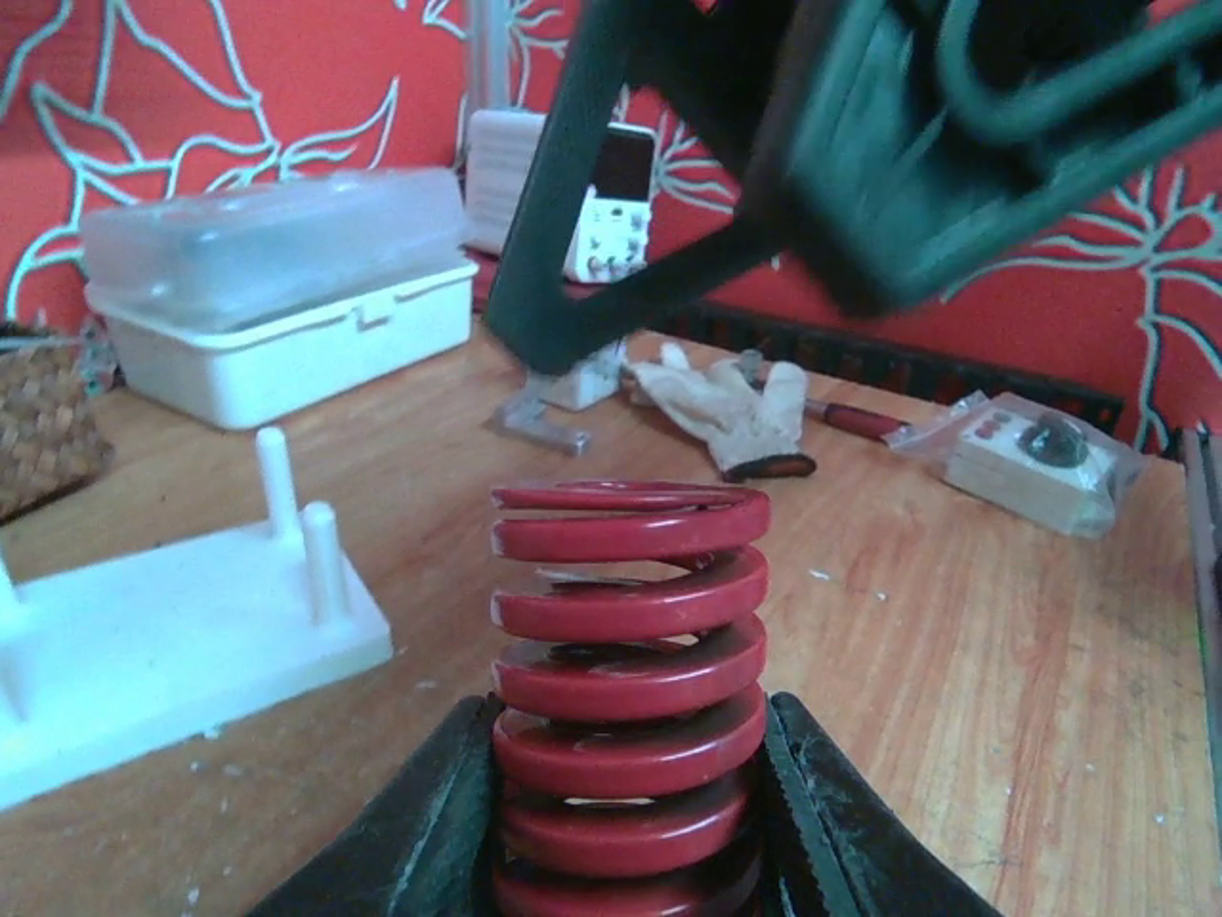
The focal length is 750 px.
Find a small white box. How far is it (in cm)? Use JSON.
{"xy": [249, 377], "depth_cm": 49.5}
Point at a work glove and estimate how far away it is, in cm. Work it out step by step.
Position in the image: (749, 428)
Opposite edges: (634, 400), (800, 429)
Size in pixels = √((800 - 634)² + (429 - 400)²) = 169 px
Real size ≈ 12.9 cm
Distance from the camera = focal length × real size / size in pixels = 750 × 12.9 / 169 = 57.2 cm
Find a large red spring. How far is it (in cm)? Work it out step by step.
Position in the image: (631, 726)
Opposite edges: (503, 699), (764, 699)
Size in pixels = 764 - 503 = 261 px
Real size ≈ 2.4 cm
Distance from the camera = focal length × real size / size in pixels = 750 × 2.4 / 261 = 6.9 cm
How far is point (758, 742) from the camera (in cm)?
7.8
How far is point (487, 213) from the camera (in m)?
0.79
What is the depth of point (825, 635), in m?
0.36
